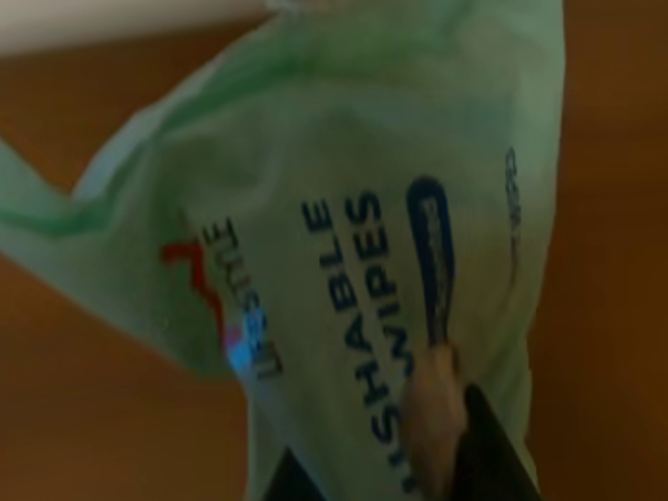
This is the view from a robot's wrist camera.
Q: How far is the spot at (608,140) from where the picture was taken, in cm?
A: 29.3
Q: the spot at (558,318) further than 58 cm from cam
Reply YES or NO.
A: NO
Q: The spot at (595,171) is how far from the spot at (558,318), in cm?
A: 7.5
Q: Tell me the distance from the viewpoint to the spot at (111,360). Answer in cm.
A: 24.4
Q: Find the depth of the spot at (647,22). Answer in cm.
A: 31.5
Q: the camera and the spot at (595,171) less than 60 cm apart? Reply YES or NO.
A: YES
